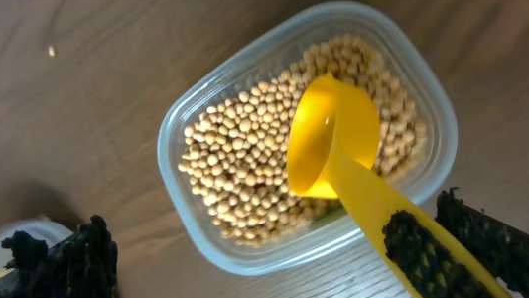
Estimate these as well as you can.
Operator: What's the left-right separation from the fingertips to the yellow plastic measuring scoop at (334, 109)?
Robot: Close to 0.037 m right.
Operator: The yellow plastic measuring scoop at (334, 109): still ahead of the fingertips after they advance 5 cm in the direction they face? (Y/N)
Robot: Y.
